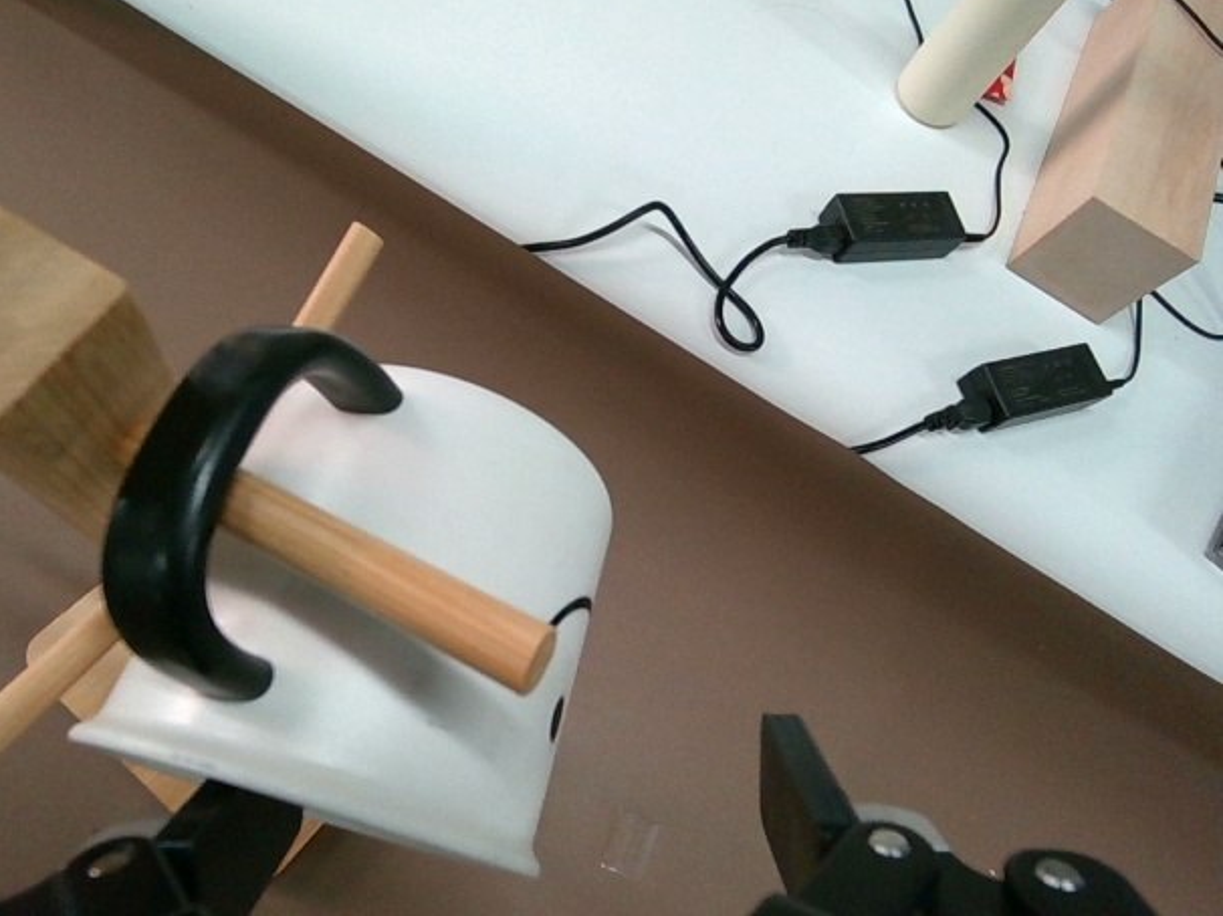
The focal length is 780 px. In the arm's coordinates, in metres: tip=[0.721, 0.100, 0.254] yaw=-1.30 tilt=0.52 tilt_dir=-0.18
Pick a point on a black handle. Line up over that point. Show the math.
Black handle: pixel (176, 487)
Going straight down, the gripper lands at: (534, 736)
Offset right in the picture ≈ -0.058 m
Offset up in the picture ≈ 0.029 m
Picture right, in the arm's axes = (cos(yaw), sin(yaw)) = (cos(-1.30), sin(-1.30)) = (0.267, -0.964)
Picture up, in the arm's axes = (-sin(yaw), cos(yaw)) = (0.964, 0.267)
Move = offset right · picture right + offset up · picture up = -0.058 · (0.267, -0.964) + 0.029 · (0.964, 0.267) = (0.012, 0.064) m
Target = tip + move = (0.721, 0.100) + (0.012, 0.064) = (0.733, 0.164) m
Length of the move = √(0.012² + 0.064²) = 0.065 m
Lined up before moving (within 0.02 m)? 0.065 ≥ 0.02, so no
